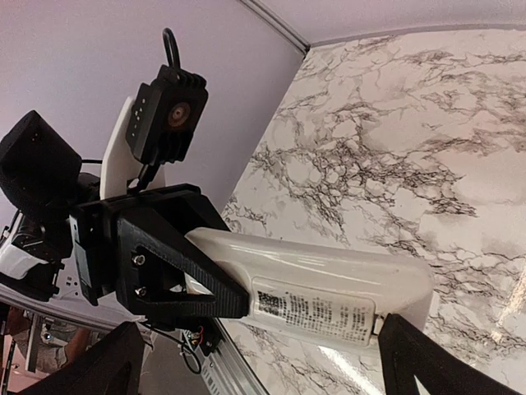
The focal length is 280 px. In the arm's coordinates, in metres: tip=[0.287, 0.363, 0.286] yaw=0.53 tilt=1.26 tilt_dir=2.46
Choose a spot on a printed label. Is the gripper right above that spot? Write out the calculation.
Printed label: at (327, 314)
Where the gripper would land: (314, 341)
Gap right in the picture ≈ 0.011 m
Gap up in the picture ≈ 0.010 m
Picture right, in the arm's axes = (cos(yaw), sin(yaw)) = (cos(0.53), sin(0.53)) = (0.863, 0.506)
Picture up, in the arm's axes = (-sin(yaw), cos(yaw)) = (-0.506, 0.863)
Move = gap right · picture right + gap up · picture up = 0.011 · (0.863, 0.506) + 0.010 · (-0.506, 0.863) = (0.004, 0.014) m
Goal = tip + move = (0.287, 0.363) + (0.004, 0.014) = (0.291, 0.377) m
Distance to move = √(0.004² + 0.014²) = 0.015 m
Lined up (within 0.02 m)? 0.015 < 0.02, so yes
